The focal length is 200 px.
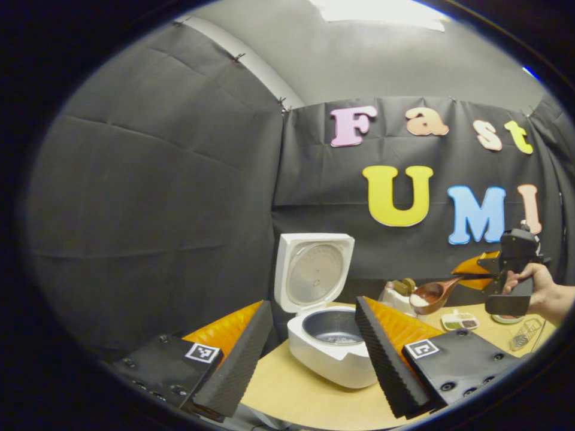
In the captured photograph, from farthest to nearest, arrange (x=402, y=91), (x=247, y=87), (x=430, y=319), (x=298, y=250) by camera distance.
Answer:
(x=402, y=91)
(x=247, y=87)
(x=430, y=319)
(x=298, y=250)

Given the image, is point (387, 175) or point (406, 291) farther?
point (387, 175)

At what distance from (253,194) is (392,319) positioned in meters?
0.946

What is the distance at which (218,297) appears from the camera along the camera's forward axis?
73.2 cm

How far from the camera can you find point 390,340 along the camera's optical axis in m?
0.072

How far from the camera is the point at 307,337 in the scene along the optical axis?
0.397m

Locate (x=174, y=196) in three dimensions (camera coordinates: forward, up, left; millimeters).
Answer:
(591, 78, 402)

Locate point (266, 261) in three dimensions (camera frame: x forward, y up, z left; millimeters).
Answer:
(1053, -297, 121)

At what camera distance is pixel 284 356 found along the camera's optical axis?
0.461 metres

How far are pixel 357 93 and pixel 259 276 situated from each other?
2.795 m

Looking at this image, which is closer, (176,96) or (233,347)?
(233,347)

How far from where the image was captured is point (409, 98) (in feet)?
2.691

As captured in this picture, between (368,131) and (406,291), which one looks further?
(368,131)

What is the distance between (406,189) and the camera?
783 mm

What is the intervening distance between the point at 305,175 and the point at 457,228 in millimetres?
876

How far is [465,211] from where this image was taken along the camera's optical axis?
61.4 cm

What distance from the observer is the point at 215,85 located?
0.663 m

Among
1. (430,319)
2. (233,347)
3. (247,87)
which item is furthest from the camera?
(247,87)

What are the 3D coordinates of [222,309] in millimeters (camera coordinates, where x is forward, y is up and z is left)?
(734, -471, 306)

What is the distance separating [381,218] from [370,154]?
393mm

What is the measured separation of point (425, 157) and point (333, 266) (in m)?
0.778

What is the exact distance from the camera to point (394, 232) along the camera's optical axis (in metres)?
0.788

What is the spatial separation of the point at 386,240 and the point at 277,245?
59.9cm
